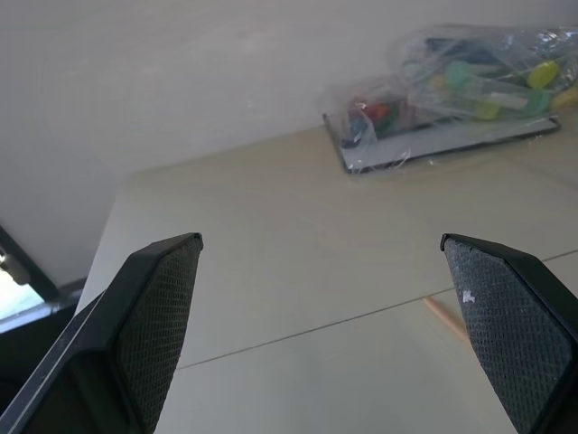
Query: At what distance from the camera does point [383, 115] appear?
[1] 41.1 inches
[2] 20.7 inches
Result: 2
Query: Between point [524, 359] and point [498, 371], what's the distance?
Result: 0.4 inches
Query: Is point [498, 371] more remote from the camera than point [286, 343]?
[1] No
[2] Yes
Result: 1
Query: Find the distance between point [27, 266] and the camera.
[1] 73.3 inches
[2] 35.2 inches
[3] 16.9 inches
Result: 2
Query: Distance between point [167, 330] and point [140, 326] please
Result: 0.5 inches
Query: How far is point [140, 326] from where the picture was taken?
[1] 2.5 inches
[2] 5.5 inches
Result: 1
Query: Compute the depth of point [167, 330] in camera coordinates.
[1] 5.9 inches
[2] 3.0 inches
Result: 2
Query: what depth is point [524, 359] at
[1] 2.7 inches
[2] 1.9 inches
Result: 1
